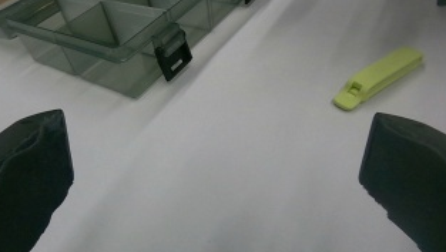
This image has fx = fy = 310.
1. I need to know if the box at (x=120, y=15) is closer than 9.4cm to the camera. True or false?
False
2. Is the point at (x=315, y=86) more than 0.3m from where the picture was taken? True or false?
False
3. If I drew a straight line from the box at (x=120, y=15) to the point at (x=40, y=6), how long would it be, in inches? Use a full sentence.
Measured in 3D, the distance from the box at (x=120, y=15) to the point at (x=40, y=6) is 3.2in.
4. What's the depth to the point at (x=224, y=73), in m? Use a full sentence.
The distance from the camera to the point at (x=224, y=73) is 0.220m.
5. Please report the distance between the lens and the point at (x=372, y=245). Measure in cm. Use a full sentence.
Along the camera's viewing axis, the point at (x=372, y=245) is 13.1cm out.
